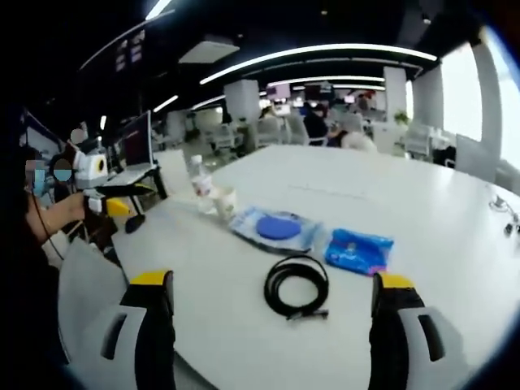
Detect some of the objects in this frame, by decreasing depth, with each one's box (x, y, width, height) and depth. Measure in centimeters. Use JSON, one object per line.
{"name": "computer monitor", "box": [274, 104, 17, 12], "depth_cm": 335.7}
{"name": "gray office chair", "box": [251, 117, 30, 33], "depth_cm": 290.4}
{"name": "gray office chair", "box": [339, 112, 24, 20], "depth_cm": 254.0}
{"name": "gray office chair", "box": [285, 113, 24, 32], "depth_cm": 238.0}
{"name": "green potted plant", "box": [394, 110, 16, 16], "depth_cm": 234.5}
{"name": "computer monitor", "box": [123, 110, 30, 57], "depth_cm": 58.1}
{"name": "black computer mouse", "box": [125, 214, 20, 20], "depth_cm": 46.8}
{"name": "plastic water bottle", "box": [189, 154, 24, 60], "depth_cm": 45.2}
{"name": "paper cup", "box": [210, 187, 27, 35], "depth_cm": 41.5}
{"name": "blue wipes package", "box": [229, 206, 92, 49], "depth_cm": 36.7}
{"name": "blue wipes package", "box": [324, 229, 70, 46], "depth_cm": 30.3}
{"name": "coiled black cable", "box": [264, 254, 65, 66], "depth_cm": 29.7}

